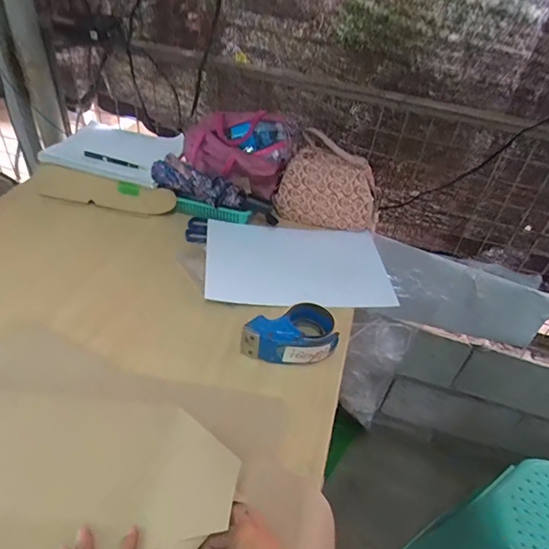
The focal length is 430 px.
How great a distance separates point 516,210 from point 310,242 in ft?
1.953

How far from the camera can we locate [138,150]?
109.4cm

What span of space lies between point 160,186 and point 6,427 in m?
0.628

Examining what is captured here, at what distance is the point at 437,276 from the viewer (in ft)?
3.760

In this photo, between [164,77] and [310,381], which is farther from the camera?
[164,77]

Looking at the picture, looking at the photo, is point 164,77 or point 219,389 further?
point 164,77

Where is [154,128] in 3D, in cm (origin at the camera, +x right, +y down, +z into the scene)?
(-33.2, -40.3, 120.0)

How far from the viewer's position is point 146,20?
1.014 metres

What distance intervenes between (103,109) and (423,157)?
0.886 meters

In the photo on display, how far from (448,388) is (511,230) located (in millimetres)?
598

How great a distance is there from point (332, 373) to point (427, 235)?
27.72 inches

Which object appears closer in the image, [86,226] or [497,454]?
[86,226]

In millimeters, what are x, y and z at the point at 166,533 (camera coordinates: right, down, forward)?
(-111, 267, 448)

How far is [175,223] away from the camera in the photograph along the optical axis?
102.2 cm

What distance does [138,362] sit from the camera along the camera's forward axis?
0.722 m

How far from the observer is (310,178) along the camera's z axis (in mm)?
1014

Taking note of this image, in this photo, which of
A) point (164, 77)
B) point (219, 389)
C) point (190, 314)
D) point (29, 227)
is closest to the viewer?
point (219, 389)

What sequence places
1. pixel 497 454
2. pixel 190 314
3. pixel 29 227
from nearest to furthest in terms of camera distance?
pixel 190 314 → pixel 29 227 → pixel 497 454

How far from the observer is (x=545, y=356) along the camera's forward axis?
1.371 metres

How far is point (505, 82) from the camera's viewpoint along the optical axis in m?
1.078

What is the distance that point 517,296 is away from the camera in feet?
3.988

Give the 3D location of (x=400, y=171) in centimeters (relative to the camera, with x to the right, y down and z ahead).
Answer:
(33.4, -27.1, 114.7)

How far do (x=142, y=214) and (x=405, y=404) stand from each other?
115.5 centimetres
